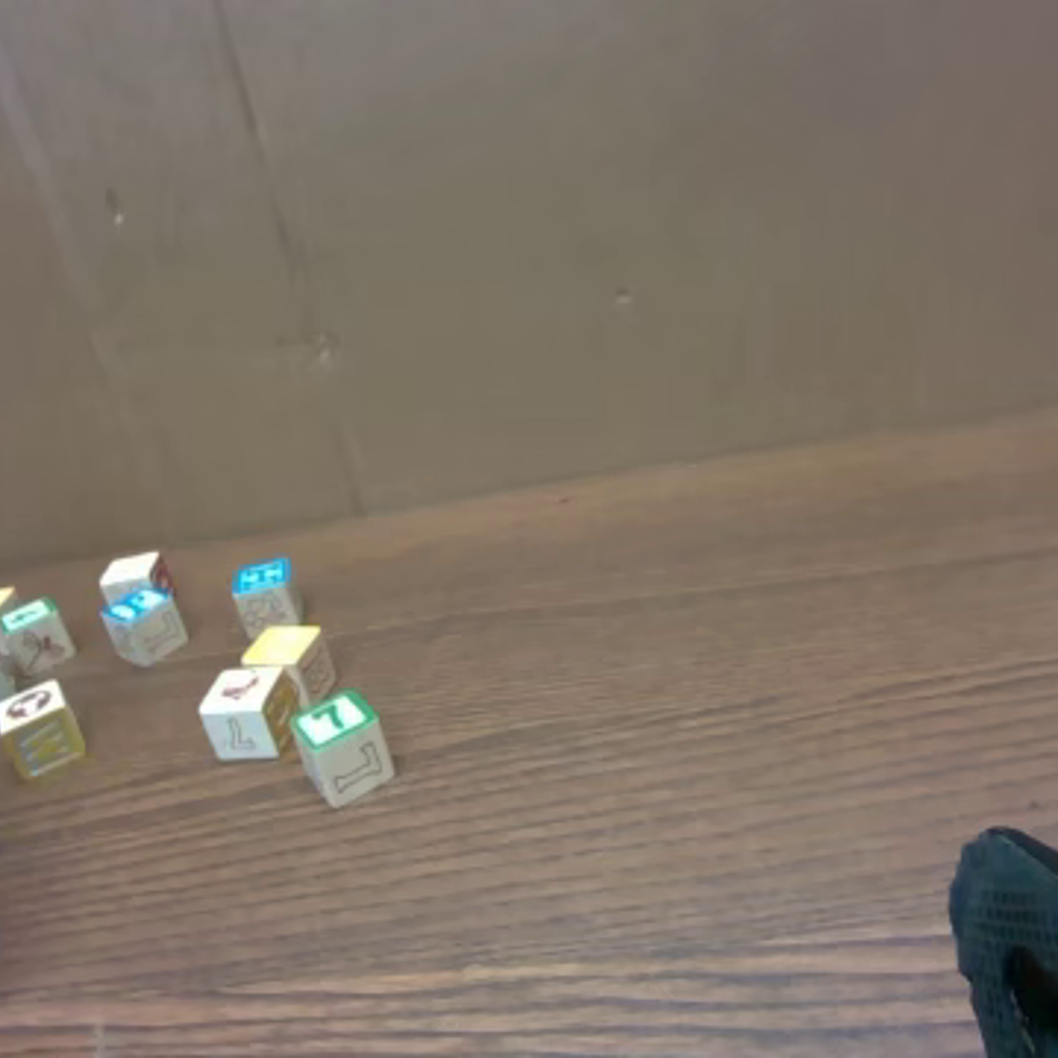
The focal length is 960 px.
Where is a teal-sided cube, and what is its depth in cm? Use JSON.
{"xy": [336, 730], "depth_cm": 38.3}
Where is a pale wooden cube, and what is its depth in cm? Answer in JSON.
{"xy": [42, 736], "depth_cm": 44.5}
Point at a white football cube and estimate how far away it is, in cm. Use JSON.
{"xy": [139, 618], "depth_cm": 51.7}
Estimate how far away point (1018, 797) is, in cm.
32.2
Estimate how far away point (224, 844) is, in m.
0.381
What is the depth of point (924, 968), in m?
0.273
